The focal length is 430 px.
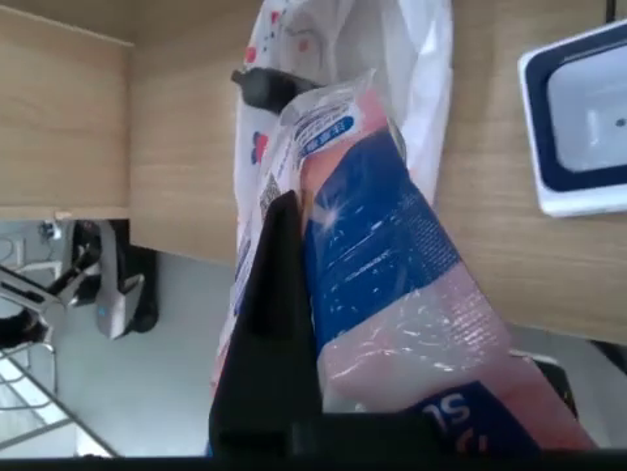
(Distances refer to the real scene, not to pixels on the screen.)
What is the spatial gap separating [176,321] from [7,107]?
1337 mm

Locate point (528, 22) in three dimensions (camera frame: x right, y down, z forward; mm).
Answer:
(156, -156, 325)

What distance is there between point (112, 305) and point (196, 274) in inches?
13.99

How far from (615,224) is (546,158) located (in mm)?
64

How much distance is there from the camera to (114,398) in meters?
2.079

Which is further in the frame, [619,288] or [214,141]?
[214,141]

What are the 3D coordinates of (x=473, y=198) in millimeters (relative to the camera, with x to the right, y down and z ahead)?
(126, -30, 350)

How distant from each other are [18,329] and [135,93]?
244.5cm

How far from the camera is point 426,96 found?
0.335 m

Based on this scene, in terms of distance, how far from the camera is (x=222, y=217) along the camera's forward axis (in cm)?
53.3

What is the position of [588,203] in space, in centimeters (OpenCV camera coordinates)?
(16.6, -2.0, 27.4)

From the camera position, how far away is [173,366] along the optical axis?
177.5 centimetres

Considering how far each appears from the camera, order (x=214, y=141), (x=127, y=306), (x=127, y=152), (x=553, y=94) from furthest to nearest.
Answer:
(x=127, y=306), (x=127, y=152), (x=214, y=141), (x=553, y=94)

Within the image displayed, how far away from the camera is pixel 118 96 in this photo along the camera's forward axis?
2.139ft

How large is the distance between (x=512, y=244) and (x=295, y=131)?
0.266 metres

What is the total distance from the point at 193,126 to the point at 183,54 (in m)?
0.106

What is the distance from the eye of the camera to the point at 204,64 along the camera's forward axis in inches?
21.38

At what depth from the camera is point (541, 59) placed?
292mm

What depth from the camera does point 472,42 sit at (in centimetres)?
34.9

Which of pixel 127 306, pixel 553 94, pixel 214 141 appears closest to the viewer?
pixel 553 94

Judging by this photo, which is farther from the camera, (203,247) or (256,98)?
(203,247)

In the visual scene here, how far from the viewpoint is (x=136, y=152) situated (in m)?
0.646

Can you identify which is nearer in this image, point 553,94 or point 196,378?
point 553,94
